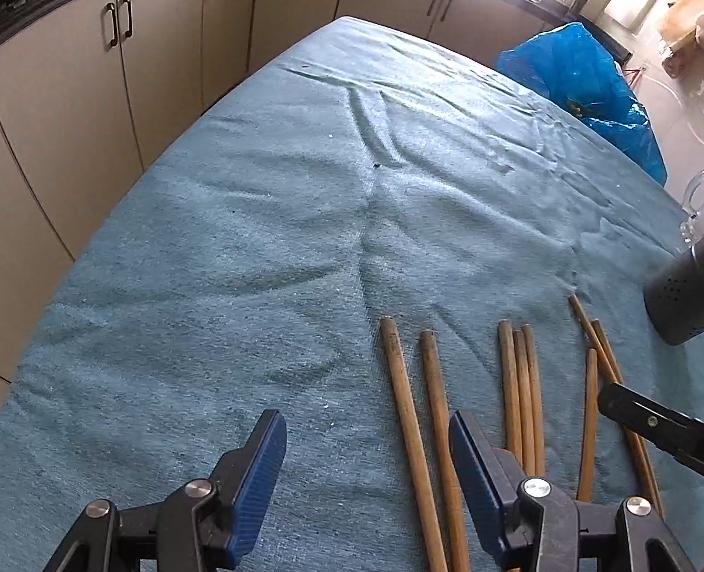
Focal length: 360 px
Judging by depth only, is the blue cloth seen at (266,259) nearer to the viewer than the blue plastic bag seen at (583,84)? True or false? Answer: true
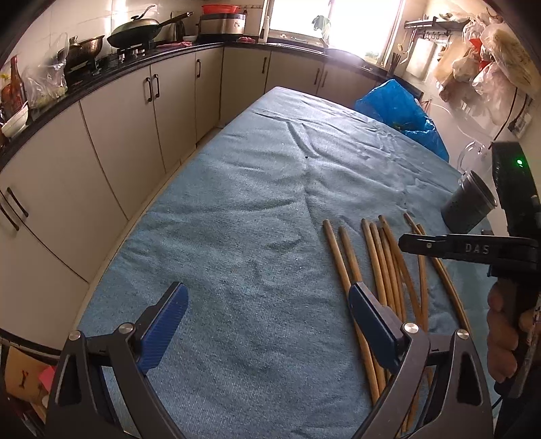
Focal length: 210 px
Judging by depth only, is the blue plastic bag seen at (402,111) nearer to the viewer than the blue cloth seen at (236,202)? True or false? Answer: false
